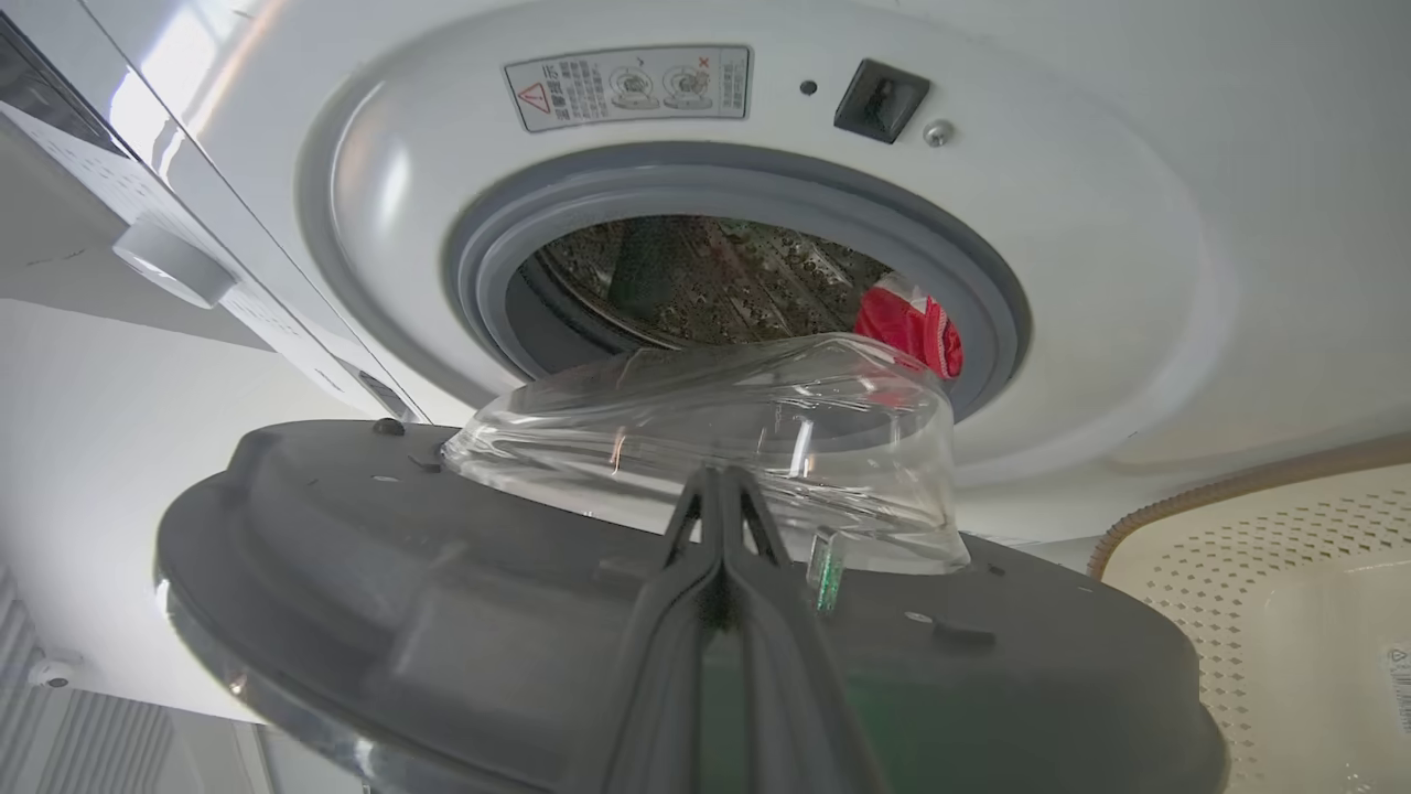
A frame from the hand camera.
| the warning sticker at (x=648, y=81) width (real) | 2 cm |
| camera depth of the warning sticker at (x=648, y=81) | 17 cm |
